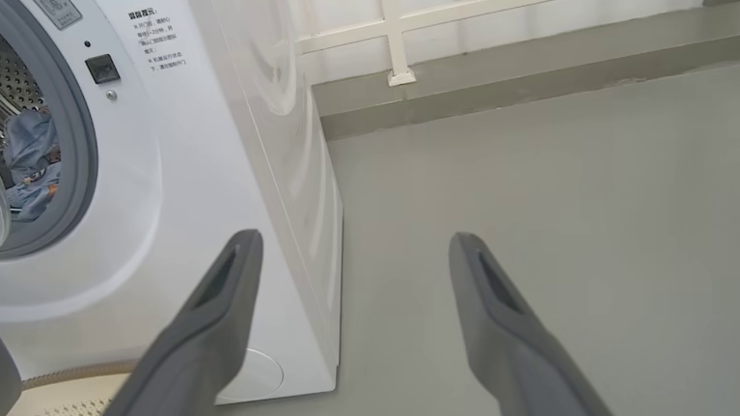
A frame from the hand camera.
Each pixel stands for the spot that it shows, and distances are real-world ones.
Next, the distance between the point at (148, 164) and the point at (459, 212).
55.4 cm.

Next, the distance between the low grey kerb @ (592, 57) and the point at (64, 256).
110.1 cm.

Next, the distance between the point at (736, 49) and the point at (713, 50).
4.9 cm.

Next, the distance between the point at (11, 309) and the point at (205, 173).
30.9 cm.

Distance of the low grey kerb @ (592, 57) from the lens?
107.3 cm.

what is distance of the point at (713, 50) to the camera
104.0 cm.

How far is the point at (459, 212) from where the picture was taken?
82.8 cm.

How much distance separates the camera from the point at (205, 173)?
39.5 cm.

